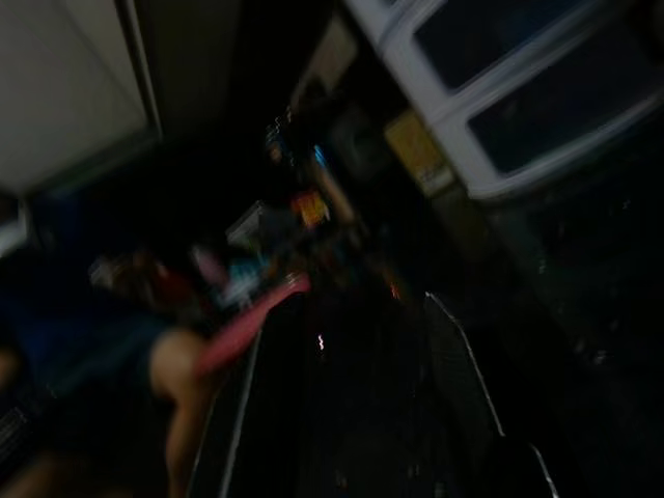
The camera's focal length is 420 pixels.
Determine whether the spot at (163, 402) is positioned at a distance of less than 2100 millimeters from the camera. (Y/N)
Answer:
Y
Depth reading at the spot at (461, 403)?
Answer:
Approx. 75 millimeters
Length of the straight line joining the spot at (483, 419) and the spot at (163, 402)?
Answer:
Approx. 1080 millimeters
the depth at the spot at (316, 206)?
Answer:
Approx. 1130 millimeters
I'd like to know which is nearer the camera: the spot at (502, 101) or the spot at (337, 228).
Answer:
The spot at (502, 101)
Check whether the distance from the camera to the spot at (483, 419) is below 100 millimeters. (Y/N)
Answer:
Y
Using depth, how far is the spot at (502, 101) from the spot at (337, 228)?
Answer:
Approx. 438 millimeters
